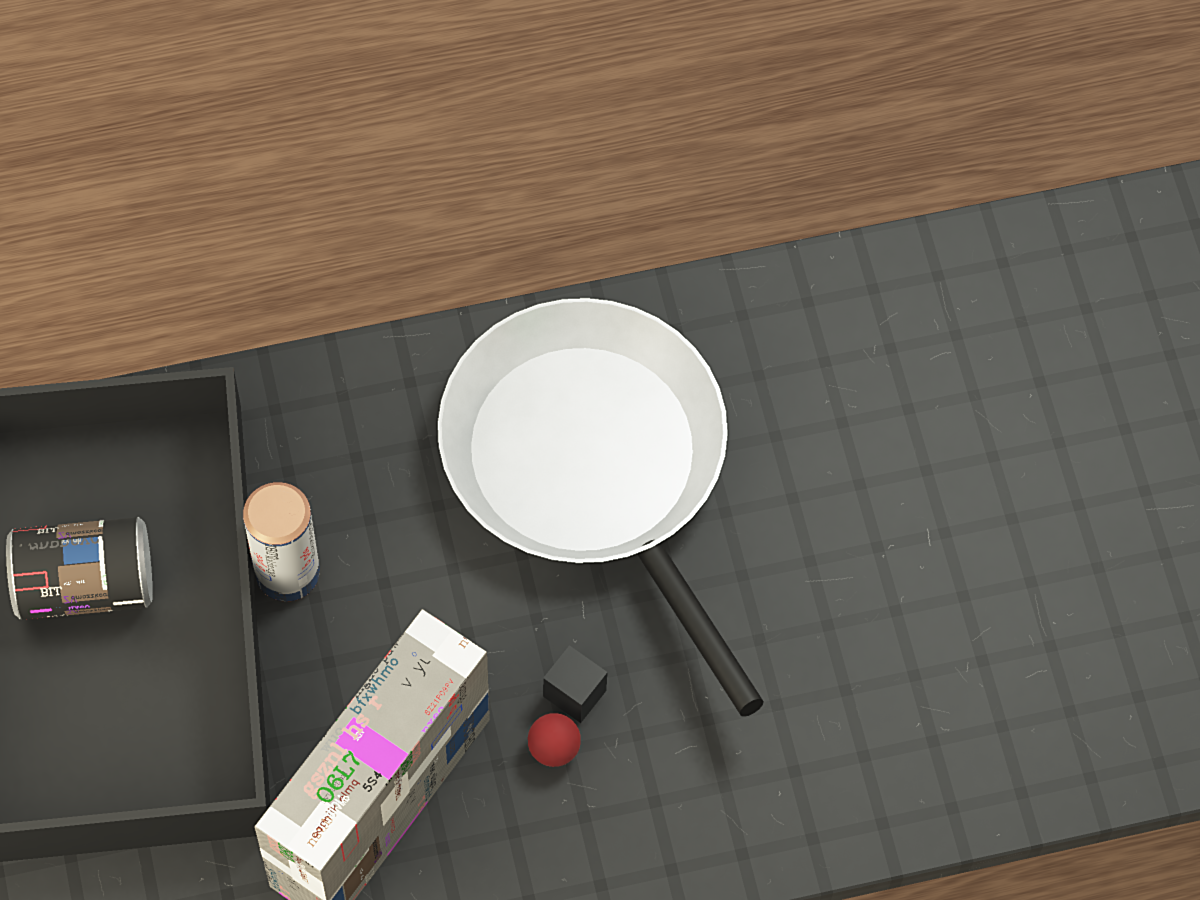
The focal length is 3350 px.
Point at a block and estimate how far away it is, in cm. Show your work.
Location: (575, 684)
Edges: (552, 667), (598, 700)
Span in the image = √((598 − 552)² + (700 − 667)²) = 57 px
Actual span ≈ 4.7 cm
Depth = focal length × actual span / span in the image = 3350 × 4.7 / 57 = 276.2 cm
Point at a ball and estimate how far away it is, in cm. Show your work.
Location: (554, 740)
Edges: (535, 721), (572, 758)
Span in the image = √((572 − 535)² + (758 − 721)²) = 52 px
Actual span ≈ 4.2 cm
Depth = focal length × actual span / span in the image = 3350 × 4.2 / 52 = 270.6 cm
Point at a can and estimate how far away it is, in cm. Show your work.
Location: (282, 541)
Edges: (250, 548), (313, 535)
Span in the image = √((313 − 250)² + (548 − 535)²) = 64 px
Actual span ≈ 5.1 cm
Depth = focal length × actual span / span in the image = 3350 × 5.1 / 64 = 267.0 cm
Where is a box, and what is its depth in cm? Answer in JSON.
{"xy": [377, 765], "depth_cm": 253.8}
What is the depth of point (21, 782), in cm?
269.3
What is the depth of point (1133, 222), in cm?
291.8
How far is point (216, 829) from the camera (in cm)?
265.4
